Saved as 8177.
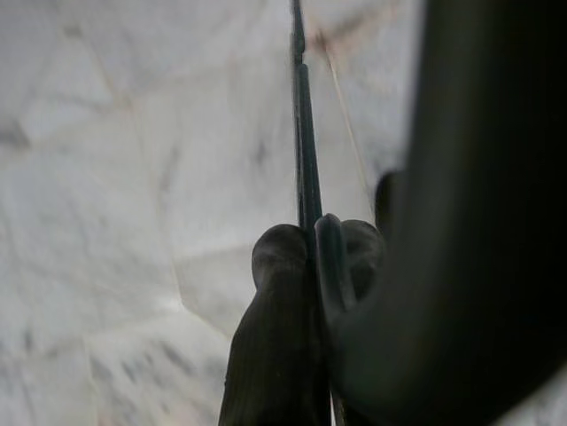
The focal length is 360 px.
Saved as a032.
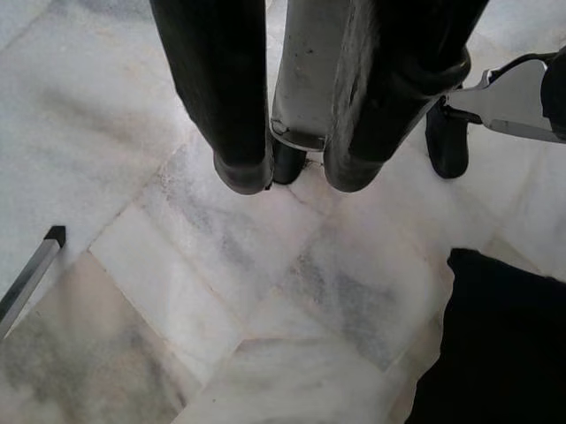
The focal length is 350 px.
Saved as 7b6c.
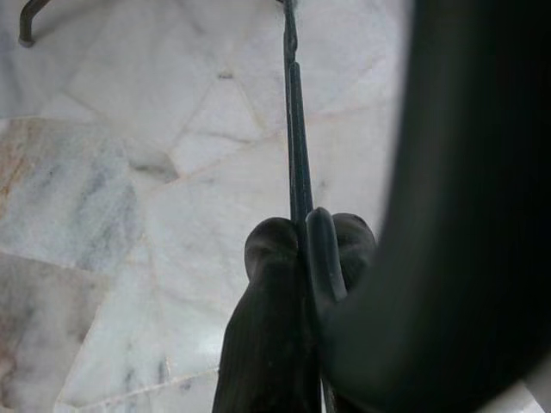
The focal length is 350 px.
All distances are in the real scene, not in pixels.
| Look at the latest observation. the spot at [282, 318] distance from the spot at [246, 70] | 25 inches. |
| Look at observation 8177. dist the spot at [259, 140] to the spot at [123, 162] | 10 inches. |
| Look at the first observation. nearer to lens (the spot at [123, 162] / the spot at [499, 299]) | The spot at [499, 299]. |
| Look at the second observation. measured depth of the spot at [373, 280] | 24 inches. |
